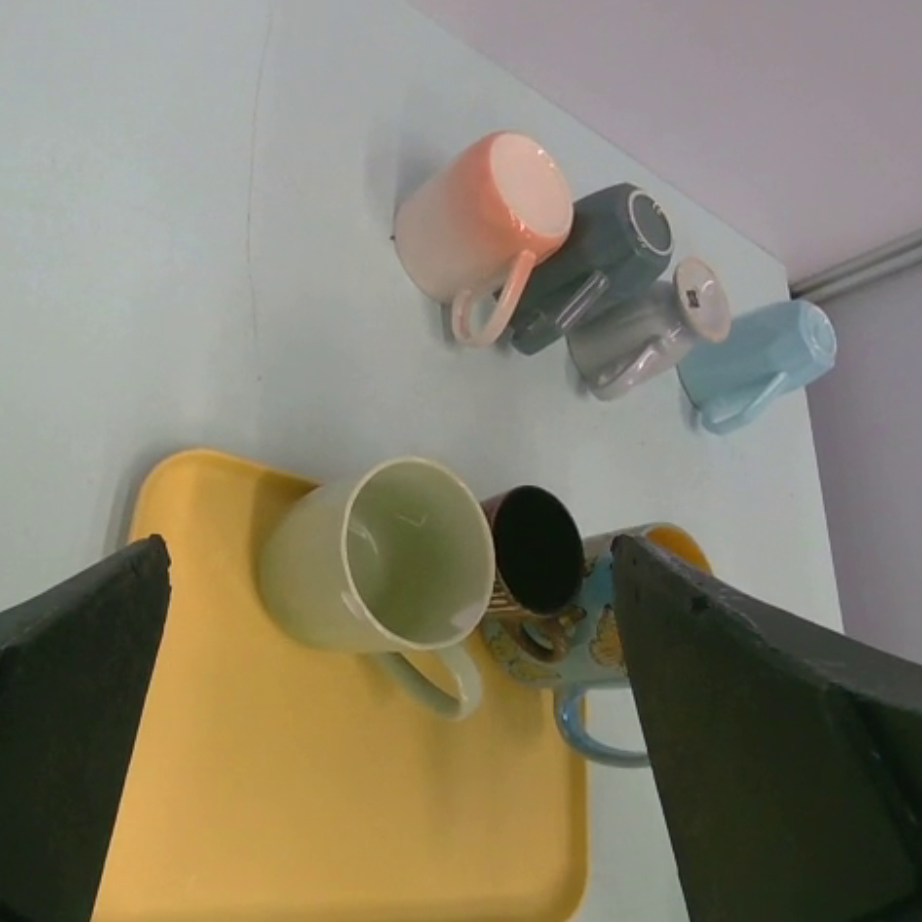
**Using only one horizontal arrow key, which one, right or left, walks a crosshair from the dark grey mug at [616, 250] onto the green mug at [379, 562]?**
left

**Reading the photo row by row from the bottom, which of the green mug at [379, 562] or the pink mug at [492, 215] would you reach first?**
the green mug

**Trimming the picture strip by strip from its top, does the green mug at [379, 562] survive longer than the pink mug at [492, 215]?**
yes

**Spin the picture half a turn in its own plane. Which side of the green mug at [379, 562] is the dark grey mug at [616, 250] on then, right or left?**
left

